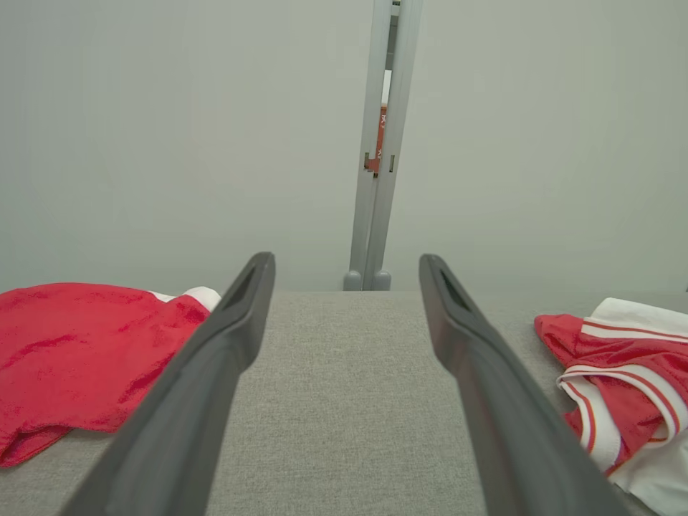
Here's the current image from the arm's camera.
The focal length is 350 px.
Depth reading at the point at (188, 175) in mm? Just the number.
629
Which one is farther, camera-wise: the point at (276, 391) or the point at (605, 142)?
point at (605, 142)
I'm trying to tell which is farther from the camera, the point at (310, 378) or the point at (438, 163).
point at (438, 163)
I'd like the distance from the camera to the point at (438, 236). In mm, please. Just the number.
768
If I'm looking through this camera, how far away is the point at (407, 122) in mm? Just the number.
654
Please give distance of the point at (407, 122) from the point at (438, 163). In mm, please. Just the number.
105
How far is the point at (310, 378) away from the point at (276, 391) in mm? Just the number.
31
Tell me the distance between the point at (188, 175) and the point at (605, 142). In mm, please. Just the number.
853
